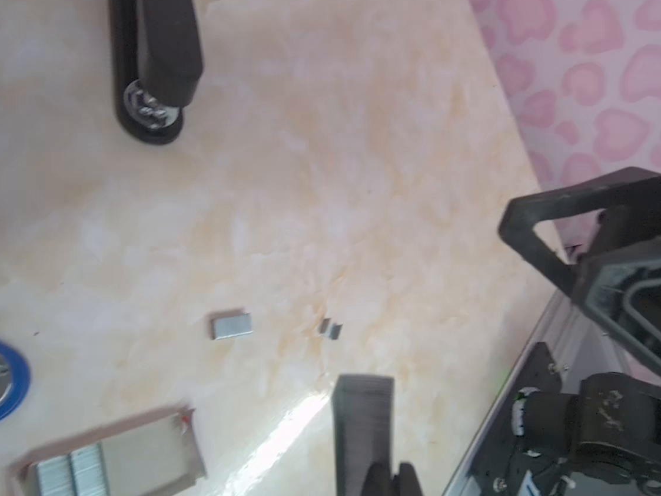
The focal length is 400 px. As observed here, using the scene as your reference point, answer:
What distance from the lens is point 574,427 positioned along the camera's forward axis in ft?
1.154

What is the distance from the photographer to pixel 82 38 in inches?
10.28

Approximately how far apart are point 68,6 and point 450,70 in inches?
14.66

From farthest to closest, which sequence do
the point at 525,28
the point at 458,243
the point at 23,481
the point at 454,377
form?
1. the point at 525,28
2. the point at 458,243
3. the point at 454,377
4. the point at 23,481

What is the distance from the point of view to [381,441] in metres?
0.087

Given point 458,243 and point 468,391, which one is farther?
point 458,243

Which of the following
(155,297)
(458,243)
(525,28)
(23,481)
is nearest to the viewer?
(23,481)

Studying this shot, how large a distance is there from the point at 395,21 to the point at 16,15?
32.0 centimetres

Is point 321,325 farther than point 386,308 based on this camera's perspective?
No

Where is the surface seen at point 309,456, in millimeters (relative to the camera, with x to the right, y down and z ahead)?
(-13, 143, 291)

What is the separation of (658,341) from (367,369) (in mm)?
239

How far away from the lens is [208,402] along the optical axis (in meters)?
0.261

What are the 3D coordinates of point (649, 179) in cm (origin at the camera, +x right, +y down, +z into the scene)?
(13.5, -2.7, 14.9)

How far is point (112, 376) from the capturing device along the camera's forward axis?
238mm

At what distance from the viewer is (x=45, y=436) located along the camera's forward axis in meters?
0.219

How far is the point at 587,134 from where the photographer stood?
542mm

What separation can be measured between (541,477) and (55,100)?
519mm

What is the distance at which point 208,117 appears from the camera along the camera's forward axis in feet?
0.968

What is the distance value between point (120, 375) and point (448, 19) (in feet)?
1.623

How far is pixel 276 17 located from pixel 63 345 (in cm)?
26.9

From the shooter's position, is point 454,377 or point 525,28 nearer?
point 454,377

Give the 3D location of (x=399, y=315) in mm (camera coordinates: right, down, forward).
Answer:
(66, 59, 361)

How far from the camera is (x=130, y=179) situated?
10.28 inches
